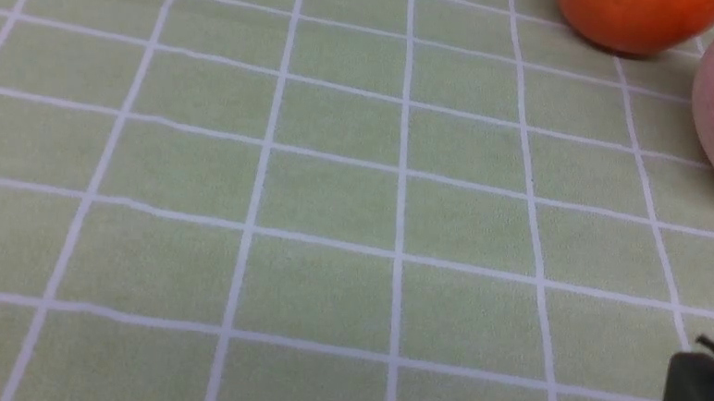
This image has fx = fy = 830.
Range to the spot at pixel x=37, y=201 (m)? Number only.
0.250
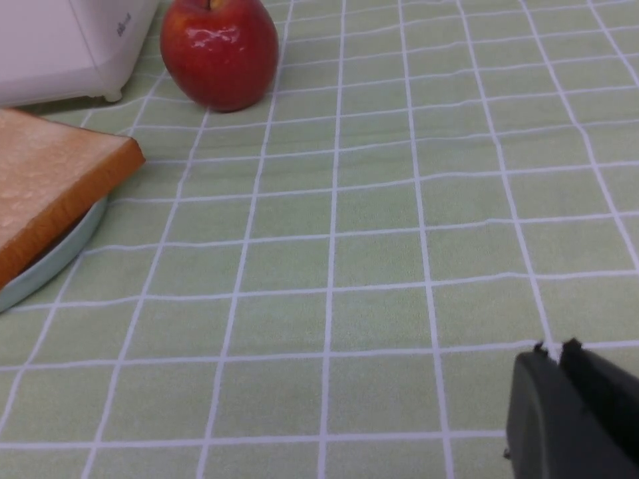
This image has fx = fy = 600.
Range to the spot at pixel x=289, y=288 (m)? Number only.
0.302
